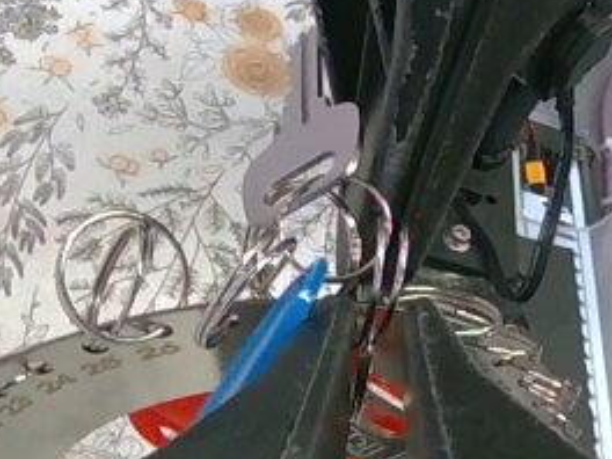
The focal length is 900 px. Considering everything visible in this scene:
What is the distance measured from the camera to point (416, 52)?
13.7 cm

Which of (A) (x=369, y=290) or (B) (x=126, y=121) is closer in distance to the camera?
(A) (x=369, y=290)

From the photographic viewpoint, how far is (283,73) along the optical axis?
1.655ft

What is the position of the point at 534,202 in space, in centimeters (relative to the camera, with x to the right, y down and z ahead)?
(12.9, -1.5, 50.0)

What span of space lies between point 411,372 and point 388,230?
0.035 m

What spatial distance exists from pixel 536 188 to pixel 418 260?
0.381 meters

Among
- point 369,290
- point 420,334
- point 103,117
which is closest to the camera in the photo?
point 420,334

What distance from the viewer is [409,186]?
144mm

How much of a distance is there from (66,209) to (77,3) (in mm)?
141

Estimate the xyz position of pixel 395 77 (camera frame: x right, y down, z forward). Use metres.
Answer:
(0.014, -0.024, 0.139)

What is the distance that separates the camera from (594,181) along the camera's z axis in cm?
52.3

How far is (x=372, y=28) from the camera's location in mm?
163

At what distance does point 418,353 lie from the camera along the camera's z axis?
116 mm

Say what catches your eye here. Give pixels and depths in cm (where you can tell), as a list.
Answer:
- keyring [31, 379]
- silver key [300, 156]: 16.8 cm
- blue key [267, 332]

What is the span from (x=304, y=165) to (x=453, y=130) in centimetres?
3.4

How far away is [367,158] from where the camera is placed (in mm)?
147

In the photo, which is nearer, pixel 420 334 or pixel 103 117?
pixel 420 334

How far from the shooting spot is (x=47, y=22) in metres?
0.474
